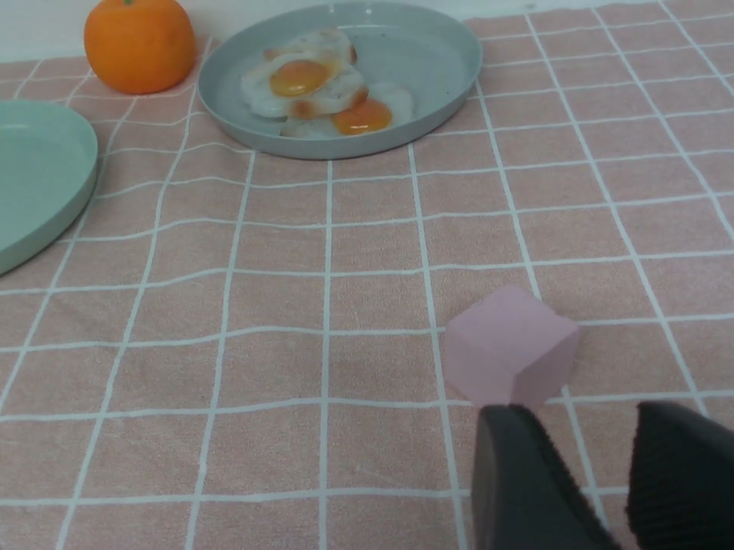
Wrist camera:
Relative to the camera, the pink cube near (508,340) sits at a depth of 25.5cm.
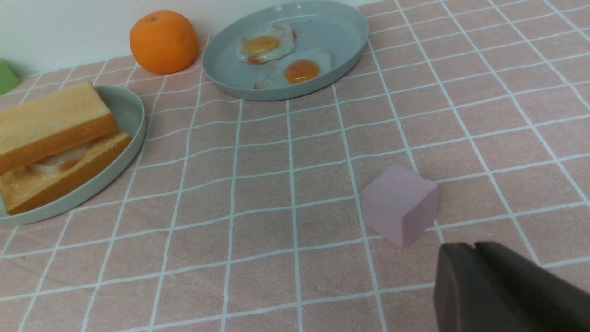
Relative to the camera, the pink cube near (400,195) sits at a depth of 25.6cm.
